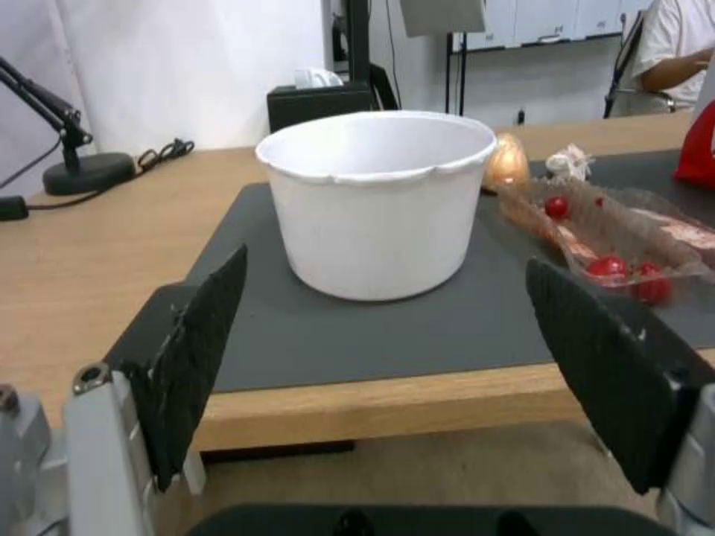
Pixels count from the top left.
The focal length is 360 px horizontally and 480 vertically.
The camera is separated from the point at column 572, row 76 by 283.8 cm.
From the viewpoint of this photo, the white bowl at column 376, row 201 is 27.9 cm away.
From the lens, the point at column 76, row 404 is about 7.1 cm away.
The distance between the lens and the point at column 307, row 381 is 26.8 cm.
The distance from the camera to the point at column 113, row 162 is 66.3 cm.
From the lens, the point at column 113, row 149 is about 82.9 cm away.
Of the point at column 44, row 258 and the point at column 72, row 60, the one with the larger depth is the point at column 72, row 60.
